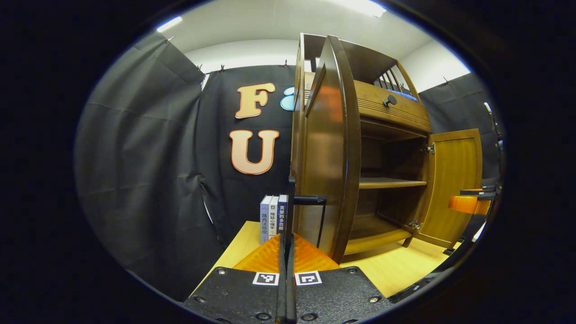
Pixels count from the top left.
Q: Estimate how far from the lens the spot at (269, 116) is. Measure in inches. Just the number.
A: 34.8
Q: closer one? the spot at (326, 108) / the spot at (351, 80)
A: spot at (351, 80)
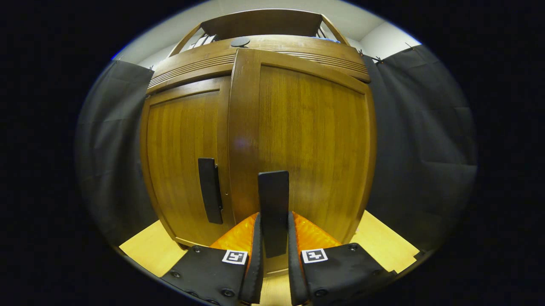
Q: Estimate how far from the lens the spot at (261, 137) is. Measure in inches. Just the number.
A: 6.2
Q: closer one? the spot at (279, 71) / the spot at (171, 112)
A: spot at (279, 71)
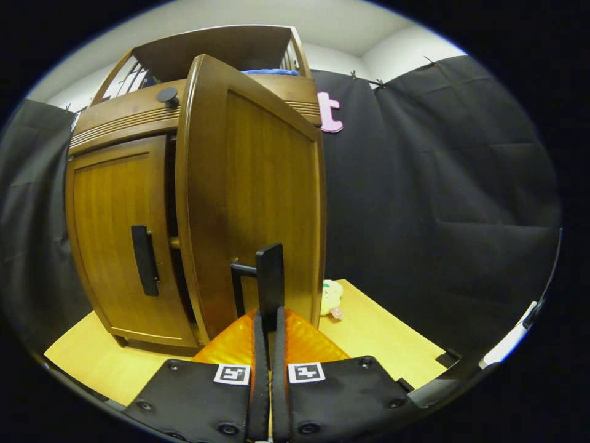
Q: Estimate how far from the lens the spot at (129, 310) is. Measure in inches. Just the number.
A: 11.1
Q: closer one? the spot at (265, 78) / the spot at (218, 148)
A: spot at (218, 148)
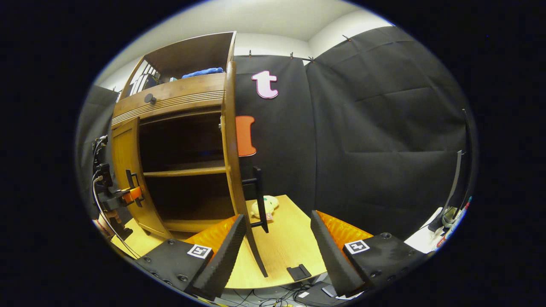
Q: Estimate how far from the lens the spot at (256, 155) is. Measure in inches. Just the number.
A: 41.1
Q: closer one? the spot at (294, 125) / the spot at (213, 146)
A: spot at (213, 146)
